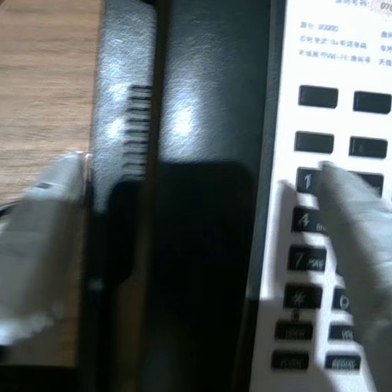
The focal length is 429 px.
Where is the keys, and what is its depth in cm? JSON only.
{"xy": [370, 147], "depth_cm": 18.0}
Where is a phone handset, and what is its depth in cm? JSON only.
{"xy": [193, 147], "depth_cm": 16.2}
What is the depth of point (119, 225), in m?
0.12
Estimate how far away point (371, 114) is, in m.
0.18
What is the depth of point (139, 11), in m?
0.18
